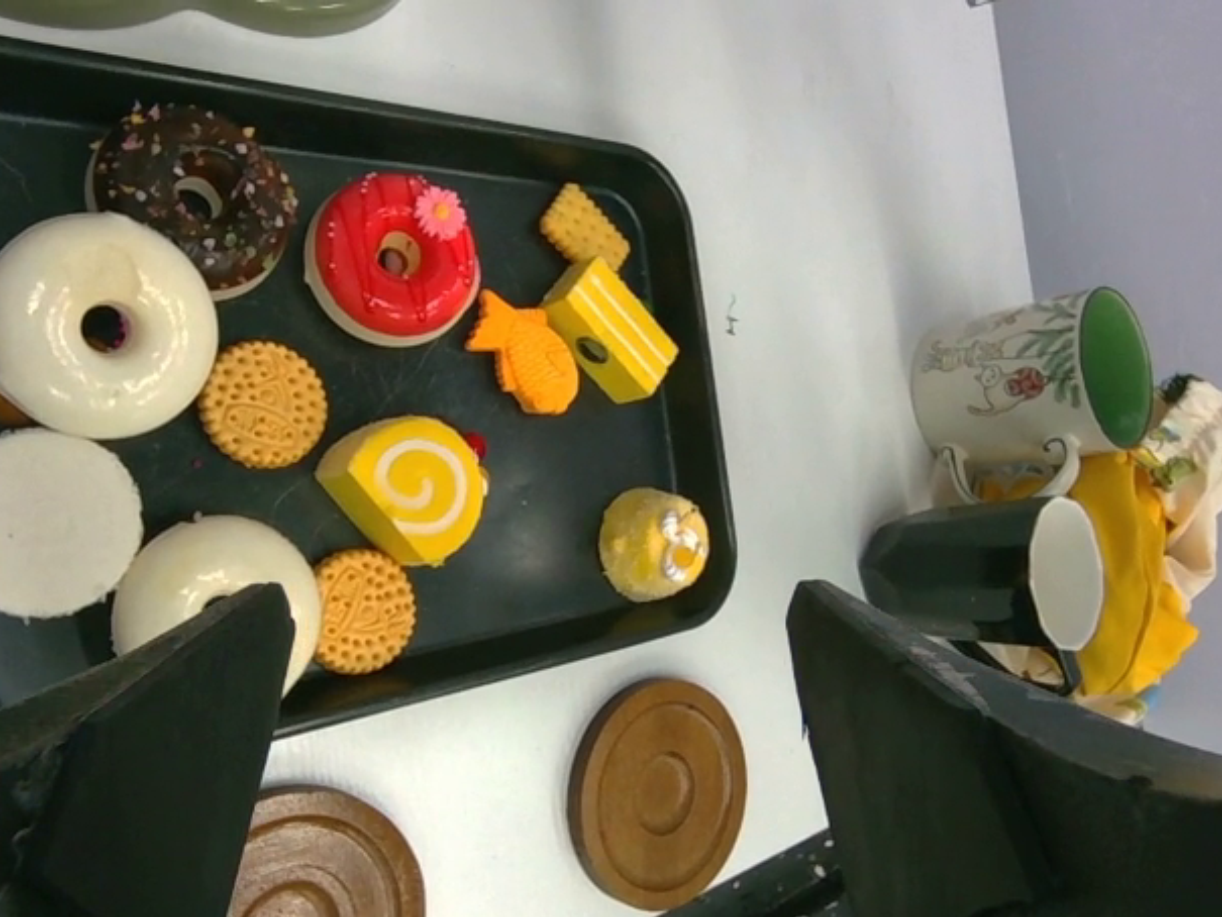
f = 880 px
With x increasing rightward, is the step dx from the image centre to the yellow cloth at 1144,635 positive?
yes
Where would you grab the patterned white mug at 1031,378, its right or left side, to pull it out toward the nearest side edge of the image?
right
